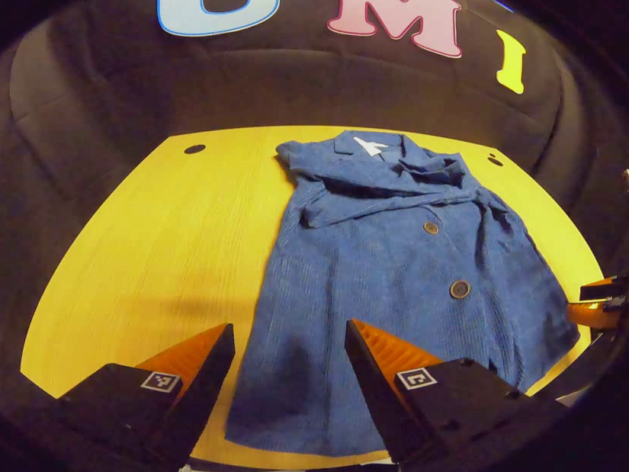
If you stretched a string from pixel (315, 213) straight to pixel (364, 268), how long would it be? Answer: 4.0 inches
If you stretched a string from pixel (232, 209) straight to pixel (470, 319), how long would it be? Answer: 13.8 inches
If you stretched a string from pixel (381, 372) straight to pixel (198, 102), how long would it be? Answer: 28.7 inches
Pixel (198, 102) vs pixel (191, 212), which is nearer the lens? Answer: Pixel (191, 212)
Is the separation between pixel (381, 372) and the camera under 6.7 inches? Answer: Yes
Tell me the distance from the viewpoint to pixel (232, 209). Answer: 13.8 inches
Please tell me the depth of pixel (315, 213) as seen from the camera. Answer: 12.1 inches
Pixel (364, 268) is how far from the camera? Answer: 10.2 inches
